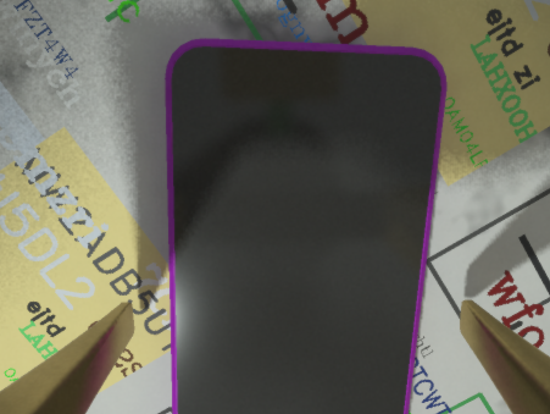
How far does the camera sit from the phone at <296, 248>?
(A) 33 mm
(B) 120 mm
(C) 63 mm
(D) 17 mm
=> (B) 120 mm
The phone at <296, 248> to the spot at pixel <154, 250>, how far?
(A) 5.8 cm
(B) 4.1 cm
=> (B) 4.1 cm
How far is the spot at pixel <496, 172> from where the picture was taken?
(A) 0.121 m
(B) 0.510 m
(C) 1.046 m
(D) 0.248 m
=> (A) 0.121 m
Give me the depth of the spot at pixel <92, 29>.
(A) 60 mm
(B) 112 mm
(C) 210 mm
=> (B) 112 mm
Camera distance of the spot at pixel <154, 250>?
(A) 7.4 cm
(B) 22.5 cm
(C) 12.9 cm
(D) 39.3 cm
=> (C) 12.9 cm
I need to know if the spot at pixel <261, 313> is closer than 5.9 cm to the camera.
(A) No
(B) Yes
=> (A) No
